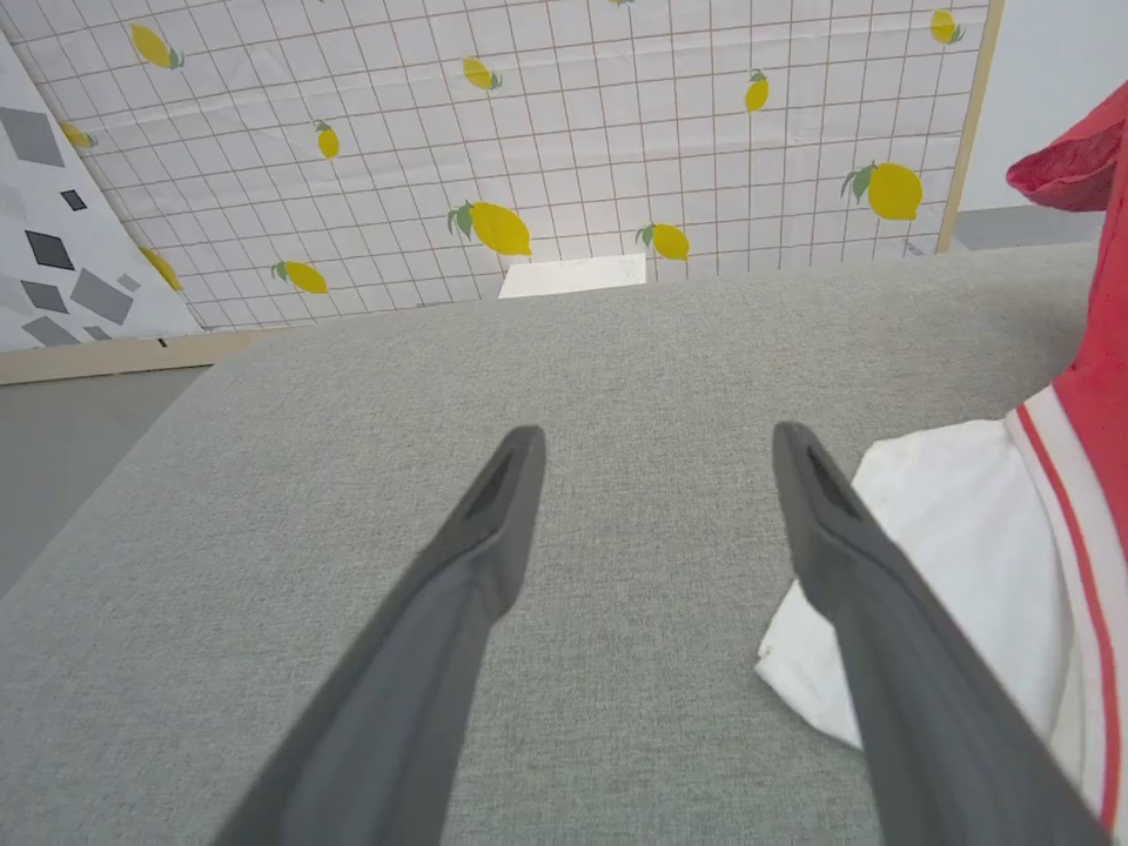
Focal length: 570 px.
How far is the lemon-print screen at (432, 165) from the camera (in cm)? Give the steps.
Real span ≈ 127.6 cm
Endpoints: (86, 165), (962, 165)
Apparent span = 962 - 86 = 876 px
Distance = focal length × real span / apparent span = 570 × 127.6 / 876 = 83.0 cm
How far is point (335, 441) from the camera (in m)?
0.298
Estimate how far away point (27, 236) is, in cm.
88.2
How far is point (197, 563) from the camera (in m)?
0.249
